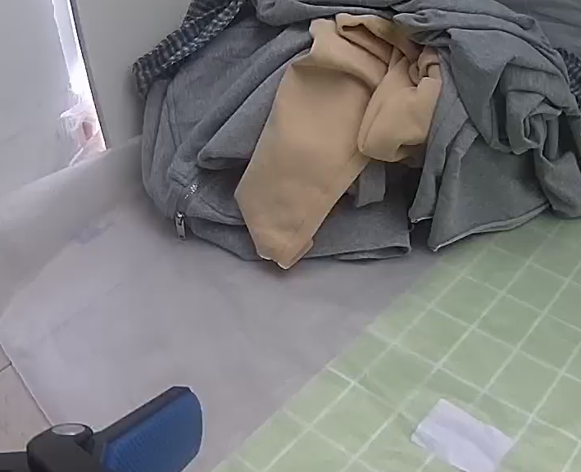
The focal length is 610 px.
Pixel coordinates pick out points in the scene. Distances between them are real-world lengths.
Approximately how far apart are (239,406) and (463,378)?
153 mm

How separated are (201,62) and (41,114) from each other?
163 mm

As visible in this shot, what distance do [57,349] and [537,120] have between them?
418 mm

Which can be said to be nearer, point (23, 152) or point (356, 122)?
point (356, 122)

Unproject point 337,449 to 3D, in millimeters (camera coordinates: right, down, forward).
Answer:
(26, 133, 368)

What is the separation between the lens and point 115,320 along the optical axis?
47.8 cm

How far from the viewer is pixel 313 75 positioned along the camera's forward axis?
48.9 centimetres

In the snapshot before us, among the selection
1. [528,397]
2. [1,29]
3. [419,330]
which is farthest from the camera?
[1,29]

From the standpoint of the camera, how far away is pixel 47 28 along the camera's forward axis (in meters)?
0.53

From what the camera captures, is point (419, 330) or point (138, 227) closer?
point (419, 330)

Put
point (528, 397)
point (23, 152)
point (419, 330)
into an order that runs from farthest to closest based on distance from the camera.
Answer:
point (23, 152)
point (419, 330)
point (528, 397)

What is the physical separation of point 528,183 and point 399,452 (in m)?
0.27

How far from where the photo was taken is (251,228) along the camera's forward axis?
1.639ft

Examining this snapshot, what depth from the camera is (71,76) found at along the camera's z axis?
1.840 feet

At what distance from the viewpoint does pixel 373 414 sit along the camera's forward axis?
1.266 feet

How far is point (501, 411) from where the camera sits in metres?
0.37

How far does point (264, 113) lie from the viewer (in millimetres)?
498

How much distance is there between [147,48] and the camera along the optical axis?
57.8 cm

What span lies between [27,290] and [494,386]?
1.297 feet

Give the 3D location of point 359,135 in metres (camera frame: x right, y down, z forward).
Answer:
(0.052, -0.077, 0.470)

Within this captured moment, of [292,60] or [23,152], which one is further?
[23,152]

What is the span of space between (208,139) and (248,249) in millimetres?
102

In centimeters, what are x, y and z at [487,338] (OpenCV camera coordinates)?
(14.1, 7.4, 42.4)
